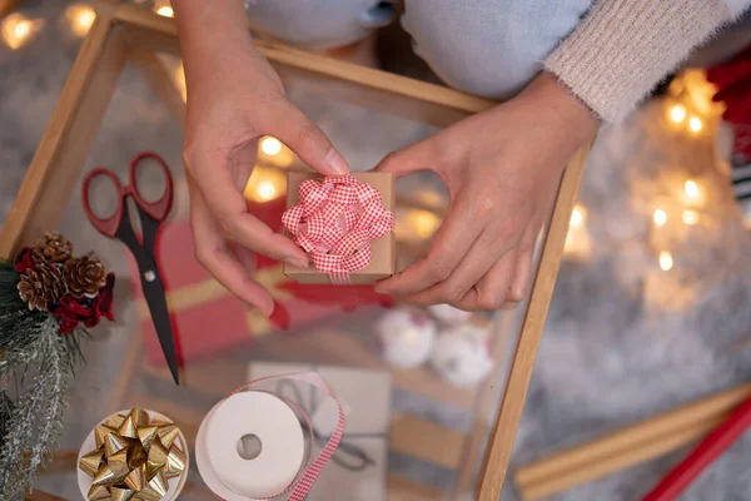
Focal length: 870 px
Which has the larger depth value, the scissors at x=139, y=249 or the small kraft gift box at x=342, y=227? The scissors lies farther out.
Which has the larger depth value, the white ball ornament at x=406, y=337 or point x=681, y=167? Point x=681, y=167 lies farther out.
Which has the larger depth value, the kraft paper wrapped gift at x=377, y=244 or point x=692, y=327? Point x=692, y=327 lies farther out.
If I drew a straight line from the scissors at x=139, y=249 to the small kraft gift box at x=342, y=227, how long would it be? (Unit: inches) 8.0 in
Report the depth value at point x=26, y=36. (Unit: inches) Maybe 35.2 in.
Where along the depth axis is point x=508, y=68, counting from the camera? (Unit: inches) 25.6 in.
